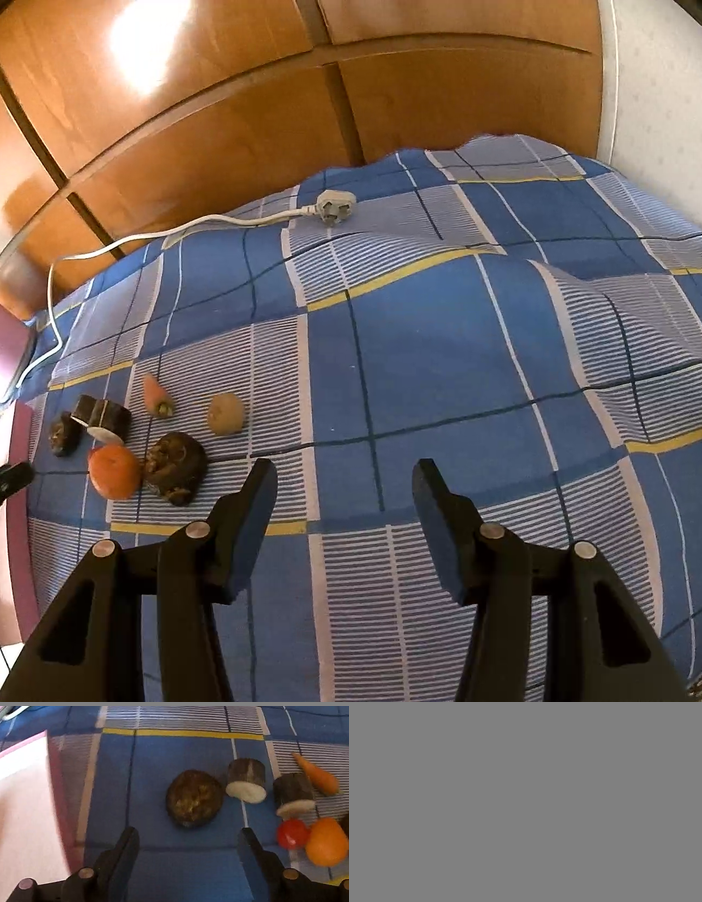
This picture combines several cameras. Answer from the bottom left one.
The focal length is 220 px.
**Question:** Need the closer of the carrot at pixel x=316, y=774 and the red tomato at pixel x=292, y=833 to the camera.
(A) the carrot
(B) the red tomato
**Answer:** B

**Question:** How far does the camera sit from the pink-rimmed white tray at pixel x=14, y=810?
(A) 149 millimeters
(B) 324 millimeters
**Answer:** A

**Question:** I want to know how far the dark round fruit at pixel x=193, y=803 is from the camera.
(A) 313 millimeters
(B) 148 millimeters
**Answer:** B

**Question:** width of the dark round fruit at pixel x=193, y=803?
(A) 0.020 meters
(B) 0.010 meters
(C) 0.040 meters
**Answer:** C

